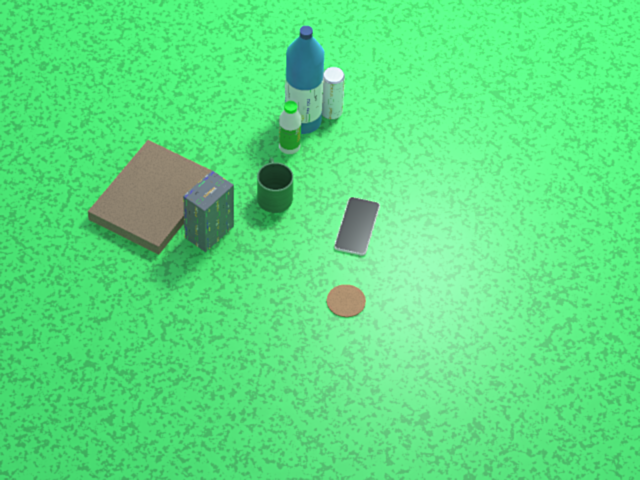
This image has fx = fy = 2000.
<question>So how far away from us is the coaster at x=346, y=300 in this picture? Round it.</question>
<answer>443 cm</answer>
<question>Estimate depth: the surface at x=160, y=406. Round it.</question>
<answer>425 cm</answer>
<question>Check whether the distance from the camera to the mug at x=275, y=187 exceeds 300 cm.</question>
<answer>Yes</answer>
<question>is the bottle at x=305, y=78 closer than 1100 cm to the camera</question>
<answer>Yes</answer>
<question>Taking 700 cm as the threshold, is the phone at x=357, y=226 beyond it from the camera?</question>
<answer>No</answer>
